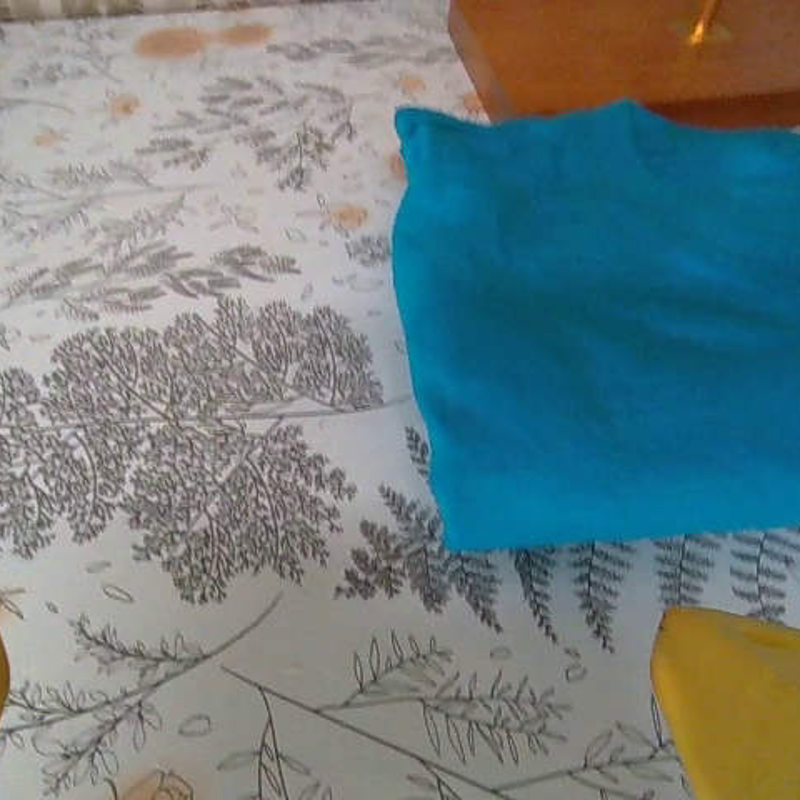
how far forward must the claw go to be level with the shirt near (617, 319)
Use millimetres. Roughly is fine. 96 millimetres.
Operator question: how far should I jog the arm left/right and up/down to center on the shirt near (617, 319), in millimetres? Roughly is fine. Right by 79 millimetres, then up by 18 millimetres.
